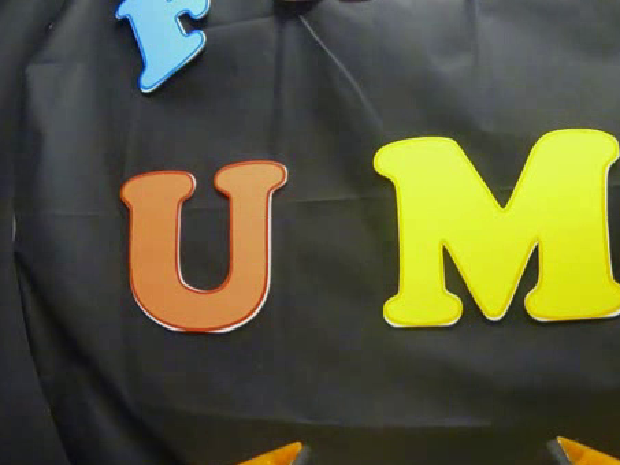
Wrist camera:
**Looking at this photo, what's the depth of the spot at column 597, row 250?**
Approx. 450mm

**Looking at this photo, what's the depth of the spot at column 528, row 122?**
Approx. 474mm

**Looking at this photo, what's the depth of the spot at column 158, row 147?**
Approx. 631mm

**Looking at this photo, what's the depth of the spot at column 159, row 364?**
Approx. 614mm

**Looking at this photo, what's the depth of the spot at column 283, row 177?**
Approx. 569mm

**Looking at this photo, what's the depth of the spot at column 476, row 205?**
Approx. 490mm

